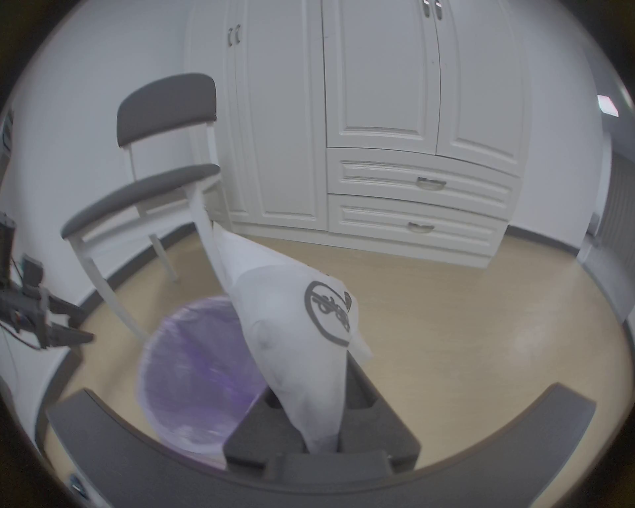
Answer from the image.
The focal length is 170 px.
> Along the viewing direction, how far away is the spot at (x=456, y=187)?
I'd estimate 19.6 inches.
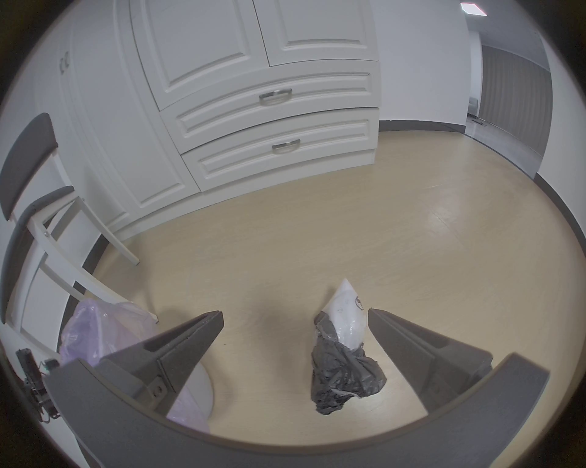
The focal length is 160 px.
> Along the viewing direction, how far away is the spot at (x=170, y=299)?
I'd estimate 14.9 inches.
